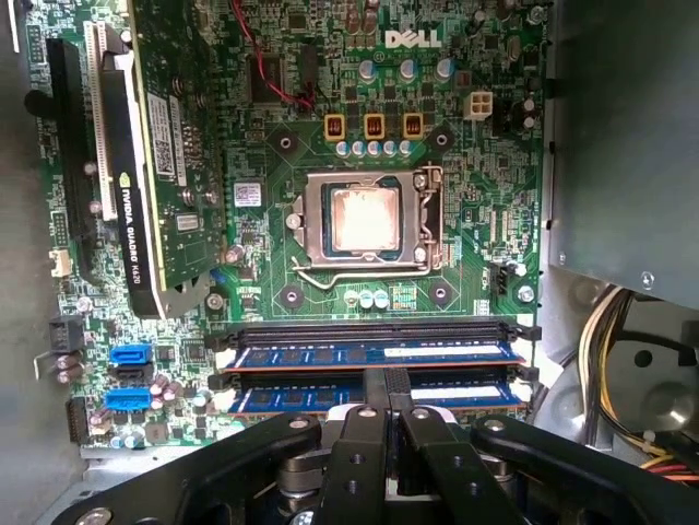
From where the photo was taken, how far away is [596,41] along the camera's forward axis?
7.05 inches

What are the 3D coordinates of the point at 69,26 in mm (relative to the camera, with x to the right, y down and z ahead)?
(-131, -112, 199)

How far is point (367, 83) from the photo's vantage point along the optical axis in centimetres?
20.4

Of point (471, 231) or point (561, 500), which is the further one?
point (471, 231)

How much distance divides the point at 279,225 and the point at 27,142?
0.406 feet

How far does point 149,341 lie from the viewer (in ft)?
0.729

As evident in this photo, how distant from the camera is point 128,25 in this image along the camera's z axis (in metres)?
0.198

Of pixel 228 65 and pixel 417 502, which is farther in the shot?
pixel 228 65

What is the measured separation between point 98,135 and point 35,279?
0.076 metres

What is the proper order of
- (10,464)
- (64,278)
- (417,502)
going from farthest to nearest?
(64,278), (10,464), (417,502)

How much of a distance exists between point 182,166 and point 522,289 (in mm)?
168

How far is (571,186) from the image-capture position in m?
0.202

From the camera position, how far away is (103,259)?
215 millimetres

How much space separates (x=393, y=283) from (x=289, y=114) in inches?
3.81

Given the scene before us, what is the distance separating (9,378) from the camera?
7.42 inches

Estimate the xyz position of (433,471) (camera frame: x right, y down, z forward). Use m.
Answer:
(0.017, 0.042, 0.088)

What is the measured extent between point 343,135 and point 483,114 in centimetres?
6.4

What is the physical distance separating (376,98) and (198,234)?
10.4 centimetres

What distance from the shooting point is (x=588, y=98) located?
0.187 metres

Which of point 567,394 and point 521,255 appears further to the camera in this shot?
point 567,394

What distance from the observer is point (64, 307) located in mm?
219

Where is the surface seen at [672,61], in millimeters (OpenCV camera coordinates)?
(104, -66, 138)

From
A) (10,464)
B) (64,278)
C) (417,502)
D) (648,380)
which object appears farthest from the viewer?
(648,380)
